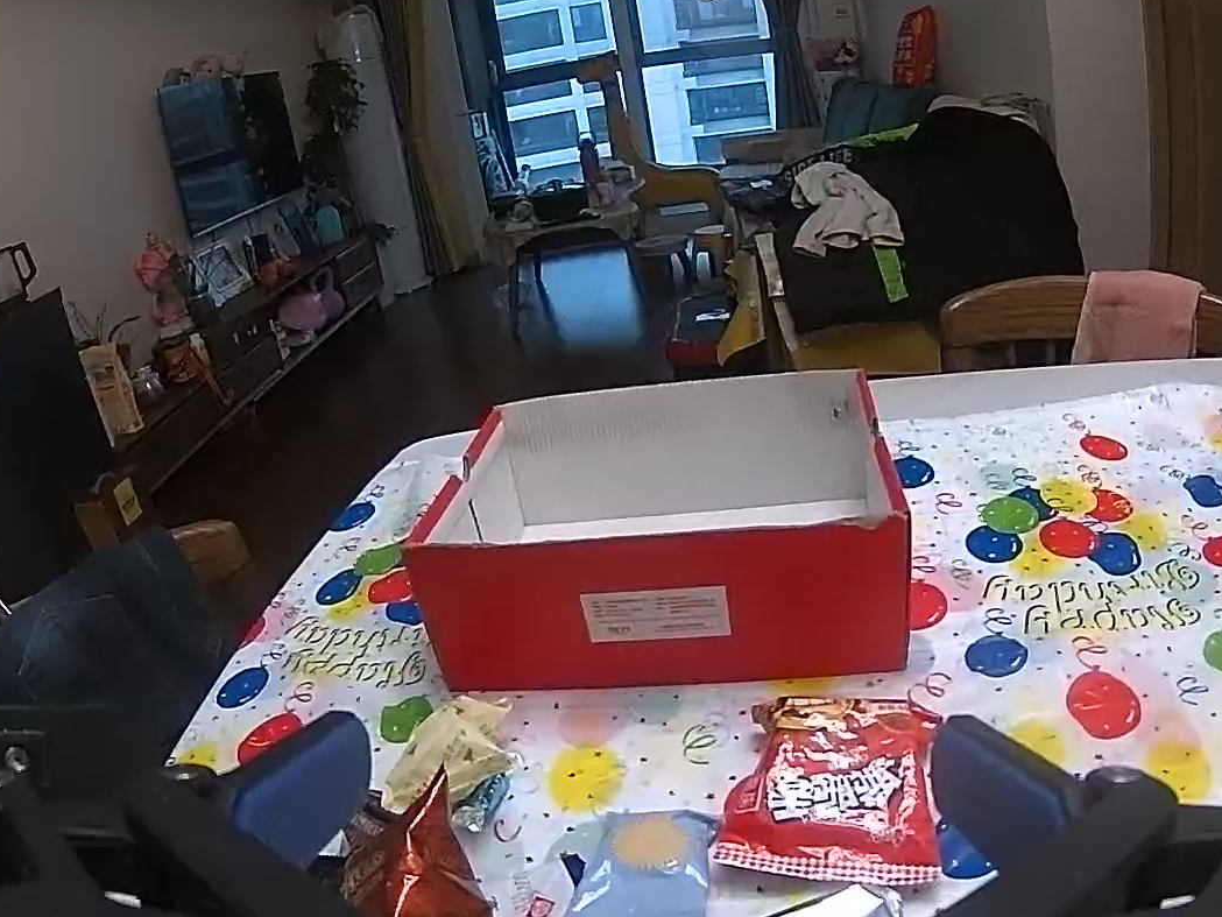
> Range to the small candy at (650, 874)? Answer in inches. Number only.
14.3
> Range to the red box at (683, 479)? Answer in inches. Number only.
26.2
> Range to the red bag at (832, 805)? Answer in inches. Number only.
14.9
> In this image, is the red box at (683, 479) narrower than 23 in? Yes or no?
yes
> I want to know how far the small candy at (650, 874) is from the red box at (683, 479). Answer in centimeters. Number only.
35.8
